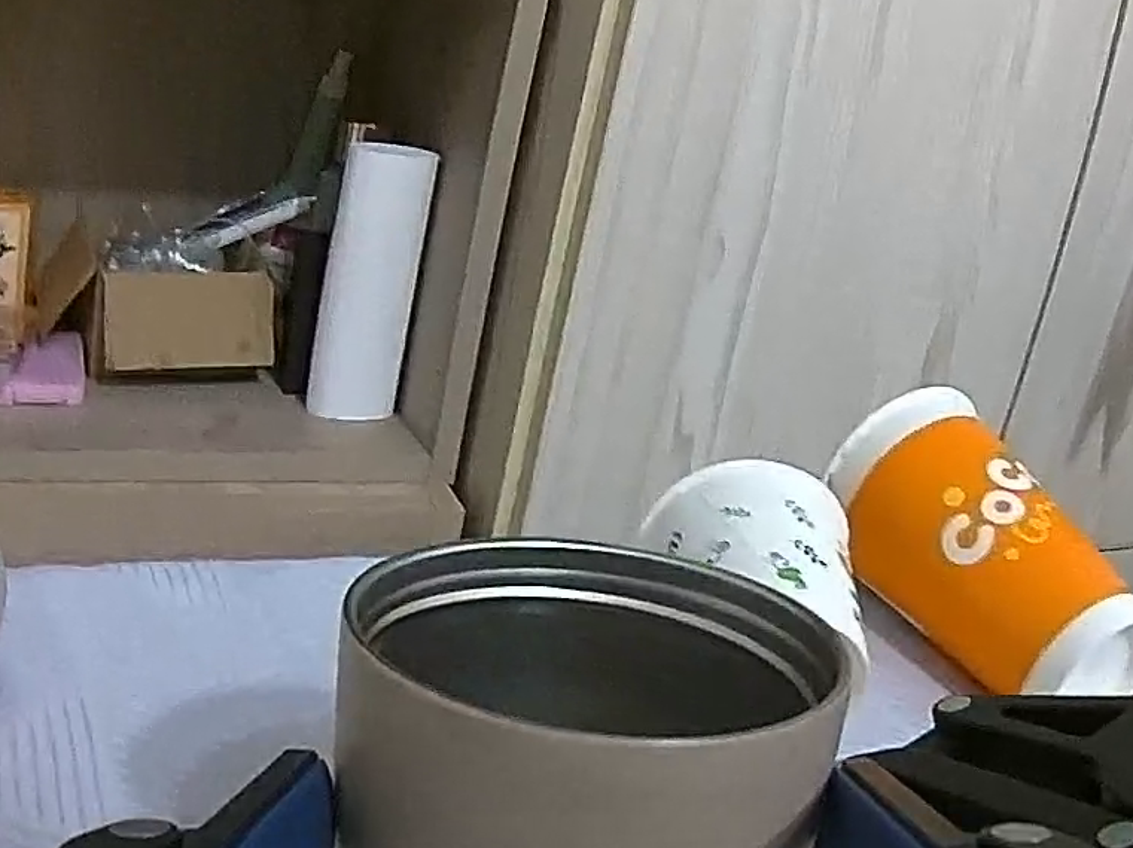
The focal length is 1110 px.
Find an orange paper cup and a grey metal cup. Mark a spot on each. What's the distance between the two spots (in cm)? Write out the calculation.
Orange paper cup: pixel (958, 536), depth ≈ 39.0 cm
Grey metal cup: pixel (585, 752), depth ≈ 11.7 cm
Gap in the image plane ≈ 14.2 cm
Depth gap = 39.0 - 11.7 = 27.3 cm
Distance = √(gap in the image plane² + depth gap²) = √(14.2² + 27.3²) = 30.8 cm
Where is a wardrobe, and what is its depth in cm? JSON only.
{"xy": [916, 133], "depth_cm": 64.5}
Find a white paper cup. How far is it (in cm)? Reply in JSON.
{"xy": [767, 522], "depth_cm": 34.1}
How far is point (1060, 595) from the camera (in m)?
0.360
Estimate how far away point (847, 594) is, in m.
0.327
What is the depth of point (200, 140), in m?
0.790
